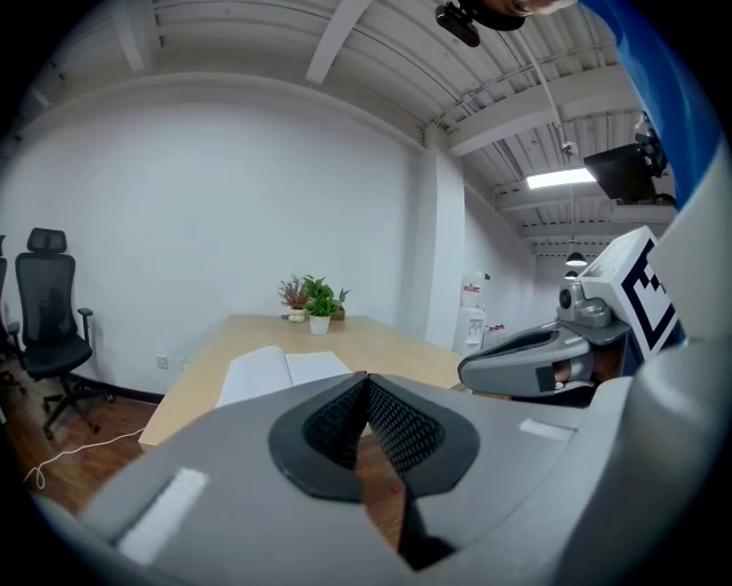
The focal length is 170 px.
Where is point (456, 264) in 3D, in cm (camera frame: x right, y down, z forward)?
(99.8, -26.0, 171.6)

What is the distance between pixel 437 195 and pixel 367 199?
0.73m

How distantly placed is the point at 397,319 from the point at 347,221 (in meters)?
1.02

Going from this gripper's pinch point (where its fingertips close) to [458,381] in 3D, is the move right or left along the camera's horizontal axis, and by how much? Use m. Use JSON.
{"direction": "right", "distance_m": 0.292}

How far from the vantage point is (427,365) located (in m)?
0.59

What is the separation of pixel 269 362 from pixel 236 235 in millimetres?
966

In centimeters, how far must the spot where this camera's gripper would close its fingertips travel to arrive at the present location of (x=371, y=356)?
57.5

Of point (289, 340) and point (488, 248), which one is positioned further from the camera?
point (488, 248)

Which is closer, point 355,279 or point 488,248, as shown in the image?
point 355,279

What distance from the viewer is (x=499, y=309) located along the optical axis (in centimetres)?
306.0

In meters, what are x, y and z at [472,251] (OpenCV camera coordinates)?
(1.695, -0.590, 2.400)

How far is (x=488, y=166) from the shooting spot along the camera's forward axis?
6.780 ft

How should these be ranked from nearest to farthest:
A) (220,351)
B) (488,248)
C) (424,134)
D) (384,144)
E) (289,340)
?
(220,351)
(289,340)
(384,144)
(424,134)
(488,248)

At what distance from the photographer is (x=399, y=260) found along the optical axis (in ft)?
5.36

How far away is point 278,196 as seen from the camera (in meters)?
1.07

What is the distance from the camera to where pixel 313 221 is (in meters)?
1.21

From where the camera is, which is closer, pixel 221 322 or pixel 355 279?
pixel 221 322

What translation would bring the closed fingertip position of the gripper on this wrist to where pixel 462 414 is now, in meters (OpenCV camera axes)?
(0.030, -0.005, -0.058)

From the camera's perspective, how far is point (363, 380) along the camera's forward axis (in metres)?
0.10

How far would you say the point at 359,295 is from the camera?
144.7cm

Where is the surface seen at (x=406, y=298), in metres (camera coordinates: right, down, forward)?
(0.427, 0.091, 1.701)

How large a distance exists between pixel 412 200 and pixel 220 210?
5.617ft

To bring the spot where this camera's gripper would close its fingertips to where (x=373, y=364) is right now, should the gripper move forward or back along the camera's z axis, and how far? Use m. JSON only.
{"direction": "forward", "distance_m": 0.464}

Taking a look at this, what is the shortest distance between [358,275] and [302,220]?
0.61 meters

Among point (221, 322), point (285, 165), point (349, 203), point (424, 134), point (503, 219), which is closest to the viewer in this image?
point (221, 322)

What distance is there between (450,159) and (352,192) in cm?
136.4

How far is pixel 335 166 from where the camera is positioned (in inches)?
49.01
